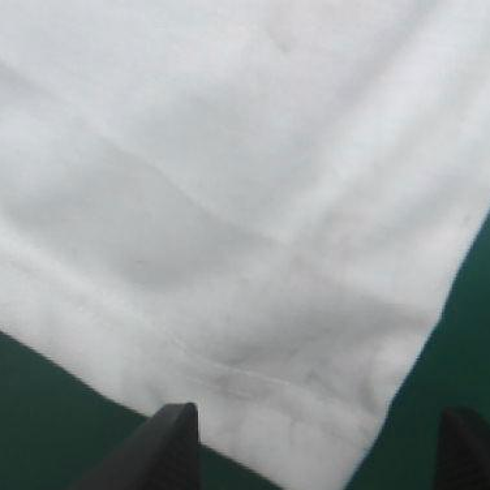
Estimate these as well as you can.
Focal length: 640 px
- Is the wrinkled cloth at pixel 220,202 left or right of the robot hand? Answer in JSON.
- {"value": "left"}
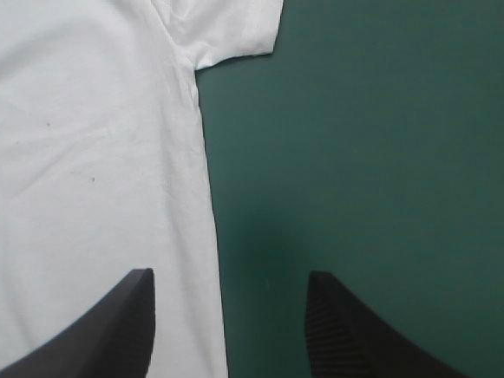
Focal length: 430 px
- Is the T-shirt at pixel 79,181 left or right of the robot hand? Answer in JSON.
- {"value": "left"}
